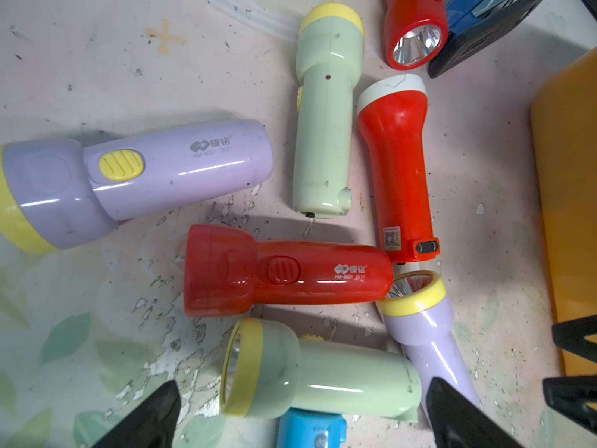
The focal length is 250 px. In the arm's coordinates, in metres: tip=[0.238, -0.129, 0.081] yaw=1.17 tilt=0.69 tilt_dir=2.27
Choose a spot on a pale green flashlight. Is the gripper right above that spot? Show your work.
Pale green flashlight: pixel (320, 375)
Spot straight below the gripper: (281, 357)
Offset right in the image: about 0.024 m
Offset up in the image: about -0.013 m
Image right, in the arm's axes = (cos(yaw), sin(yaw)) = (cos(1.17), sin(1.17)) = (0.390, 0.921)
Image up, in the arm's axes = (-sin(yaw), cos(yaw)) = (-0.921, 0.390)
Move = offset right * image right + offset up * image up = 0.024 * (0.390, 0.921) + (-0.013) * (-0.921, 0.390) = (0.021, 0.017) m
Target = tip + move = (0.238, -0.129) + (0.021, 0.017) = (0.259, -0.112) m
Length of the move = sqrt(0.021^2 + 0.017^2) = 0.027 m
Lined up (within 0.02 m)? 0.027 >= 0.02, so no
